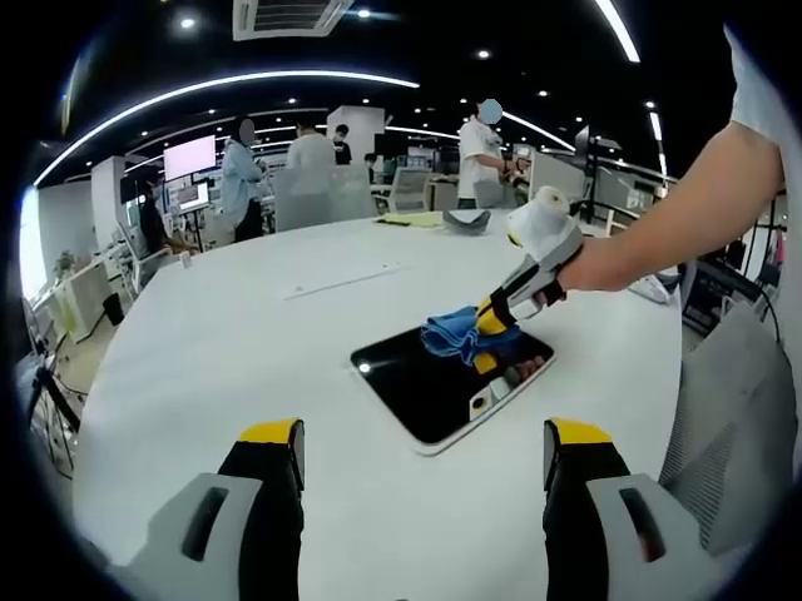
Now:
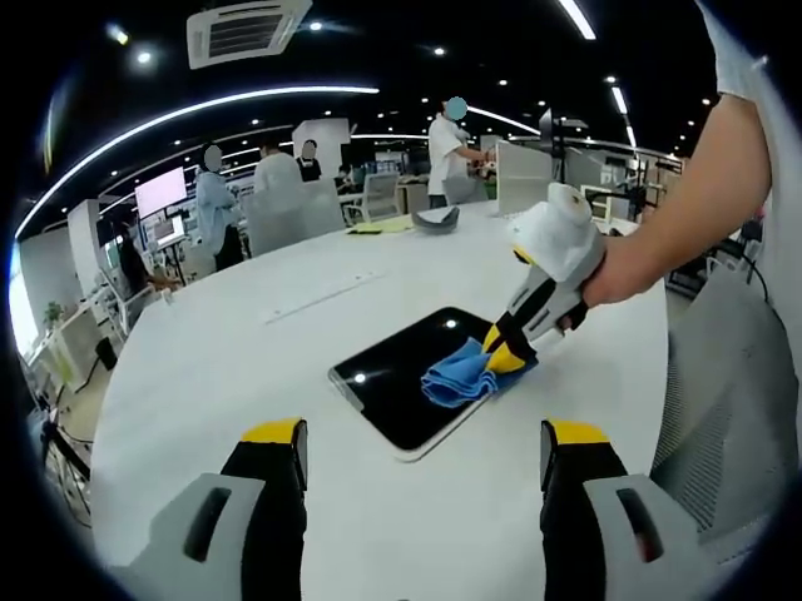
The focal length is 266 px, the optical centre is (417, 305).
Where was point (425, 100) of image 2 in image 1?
[463, 101]
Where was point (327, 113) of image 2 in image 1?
[365, 101]
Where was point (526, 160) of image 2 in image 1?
[557, 174]
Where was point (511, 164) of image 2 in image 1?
[542, 176]
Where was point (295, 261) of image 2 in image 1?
[319, 241]
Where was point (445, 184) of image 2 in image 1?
[476, 187]
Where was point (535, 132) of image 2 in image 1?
[570, 147]
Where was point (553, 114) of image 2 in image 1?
[590, 132]
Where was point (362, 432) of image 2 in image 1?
[380, 420]
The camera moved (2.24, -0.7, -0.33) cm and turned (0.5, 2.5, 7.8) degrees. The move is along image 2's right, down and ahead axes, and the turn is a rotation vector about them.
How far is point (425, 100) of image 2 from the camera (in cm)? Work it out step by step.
Same point in image 1: (463, 101)
Lens distortion: too large to triangulate
Depth: about 431.0 cm
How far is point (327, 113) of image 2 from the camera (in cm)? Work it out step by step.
Same point in image 1: (365, 101)
Lens distortion: too large to triangulate
Depth: about 445.9 cm
